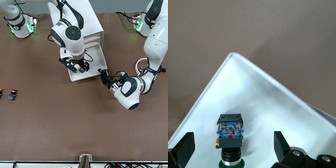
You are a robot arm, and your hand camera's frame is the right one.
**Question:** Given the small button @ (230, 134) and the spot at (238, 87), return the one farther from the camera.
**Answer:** spot at (238, 87)

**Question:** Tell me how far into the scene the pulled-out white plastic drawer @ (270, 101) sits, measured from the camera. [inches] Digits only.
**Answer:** 11.1

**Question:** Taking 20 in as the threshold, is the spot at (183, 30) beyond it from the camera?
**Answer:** no

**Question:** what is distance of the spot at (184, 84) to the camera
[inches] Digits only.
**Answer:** 11.0

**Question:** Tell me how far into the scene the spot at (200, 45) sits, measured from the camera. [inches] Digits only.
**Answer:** 10.6

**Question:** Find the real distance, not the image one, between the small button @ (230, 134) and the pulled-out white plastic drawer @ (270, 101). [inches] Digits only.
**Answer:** 4.1

